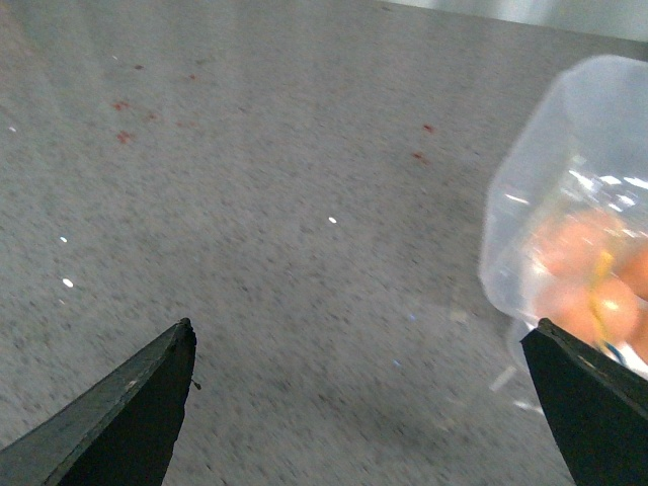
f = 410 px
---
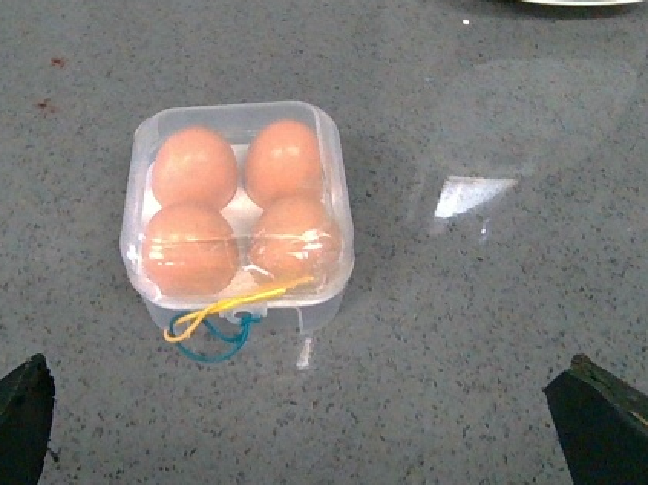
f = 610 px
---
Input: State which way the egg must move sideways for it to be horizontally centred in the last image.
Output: Right.
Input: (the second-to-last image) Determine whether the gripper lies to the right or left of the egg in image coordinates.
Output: Left.
